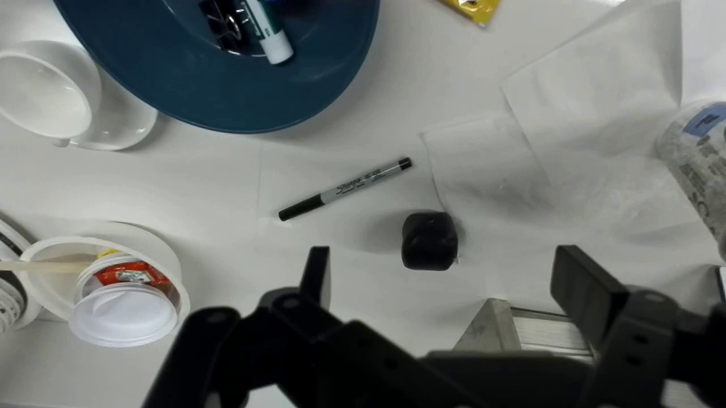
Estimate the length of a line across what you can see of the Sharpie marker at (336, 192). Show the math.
Real size: about 14.0 cm
Edge pixels: (278, 217), (411, 161)
Apparent size = sqrt((411 - 278)^2 + (217 - 161)^2) = 144 px
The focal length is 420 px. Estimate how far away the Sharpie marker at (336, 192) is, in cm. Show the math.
Distance from the camera = focal length * real size / apparent size = 420 * 14.0 / 144 = 40.8 cm
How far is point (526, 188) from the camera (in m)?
0.383
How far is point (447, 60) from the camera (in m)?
0.306
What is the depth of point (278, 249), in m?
0.445
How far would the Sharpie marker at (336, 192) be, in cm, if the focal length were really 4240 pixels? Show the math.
Distance from the camera = focal length * real size / apparent size = 4240 * 14.0 / 144 = 412.2 cm
